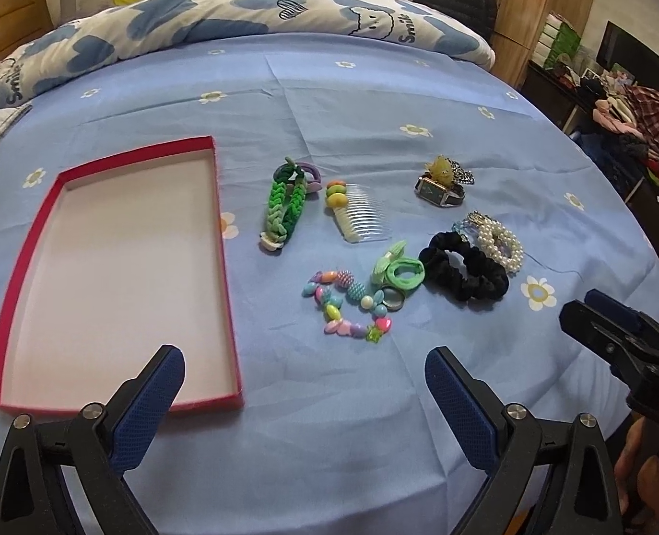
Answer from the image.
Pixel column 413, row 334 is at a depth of 214 mm.
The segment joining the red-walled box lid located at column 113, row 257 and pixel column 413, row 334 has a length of 262 mm.
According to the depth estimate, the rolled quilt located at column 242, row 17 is 581 mm from the camera.
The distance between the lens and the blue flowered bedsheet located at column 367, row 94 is 477 mm.
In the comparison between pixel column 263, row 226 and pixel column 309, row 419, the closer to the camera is pixel column 309, row 419.
